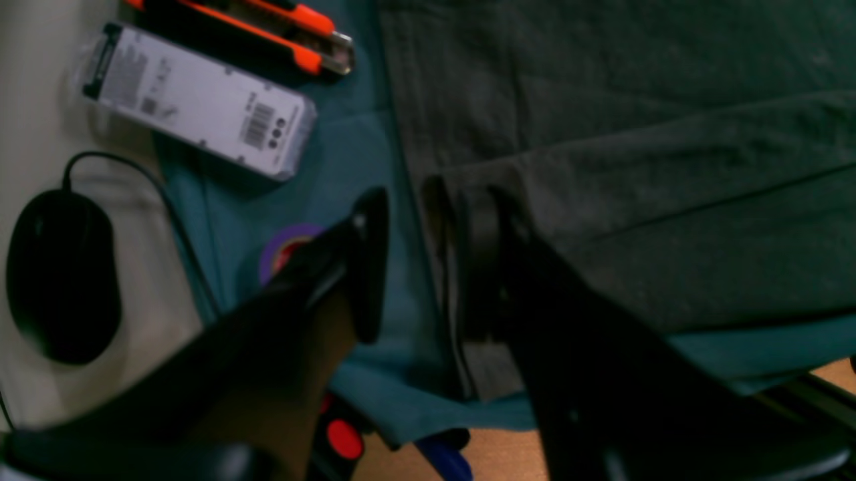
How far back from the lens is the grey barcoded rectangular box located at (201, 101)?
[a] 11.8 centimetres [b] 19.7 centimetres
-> [b]
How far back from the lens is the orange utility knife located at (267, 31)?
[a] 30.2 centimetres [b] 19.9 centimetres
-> [b]
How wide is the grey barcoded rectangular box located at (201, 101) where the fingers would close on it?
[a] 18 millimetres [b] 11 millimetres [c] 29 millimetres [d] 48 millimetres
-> [d]
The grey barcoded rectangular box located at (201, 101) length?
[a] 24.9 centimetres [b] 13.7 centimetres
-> [b]
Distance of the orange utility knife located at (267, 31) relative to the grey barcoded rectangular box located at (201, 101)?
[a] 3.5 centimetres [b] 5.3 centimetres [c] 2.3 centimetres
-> [b]
